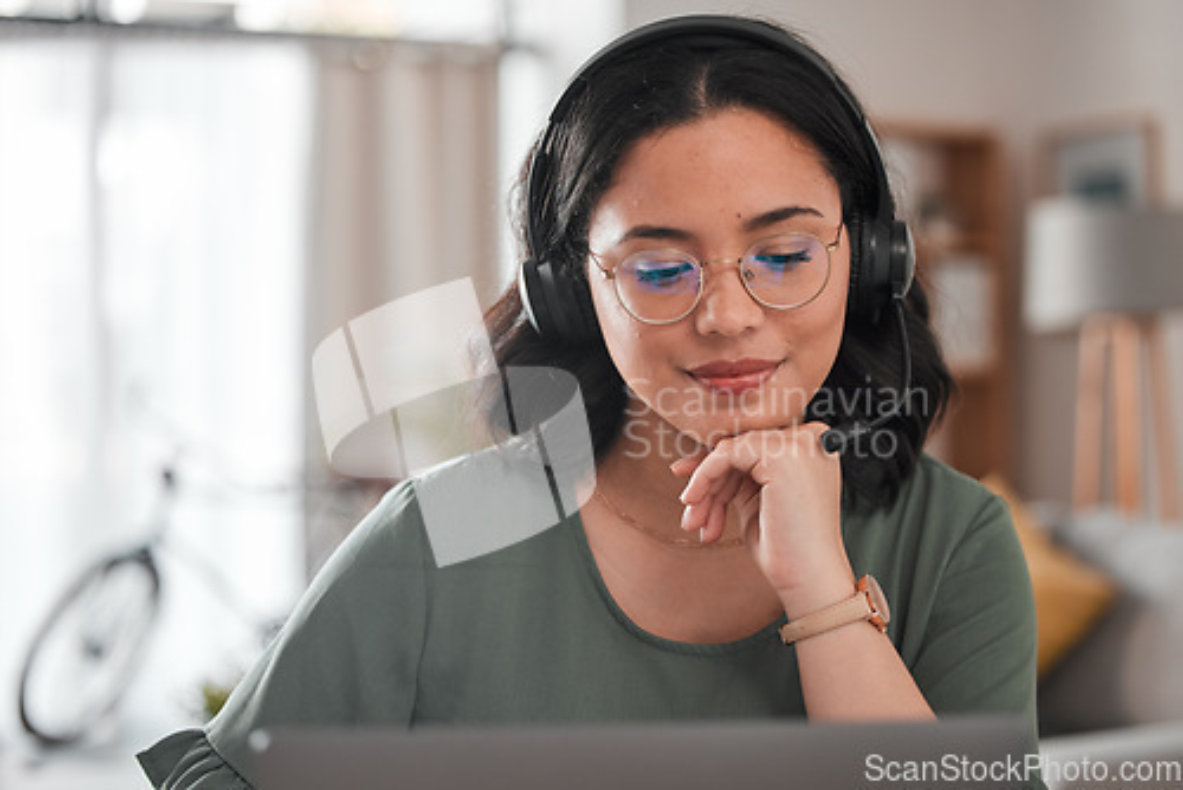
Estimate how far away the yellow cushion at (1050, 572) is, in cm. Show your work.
Edges: (989, 475), (1047, 673)
Actual size ≈ 34.2 cm
Size in pixels = √((1047 - 989)² + (673 - 475)²) = 206 px
Focal length ≈ 1320 px
Depth = focal length × actual size / size in pixels = 1320 × 34.2 / 206 = 219.1 cm
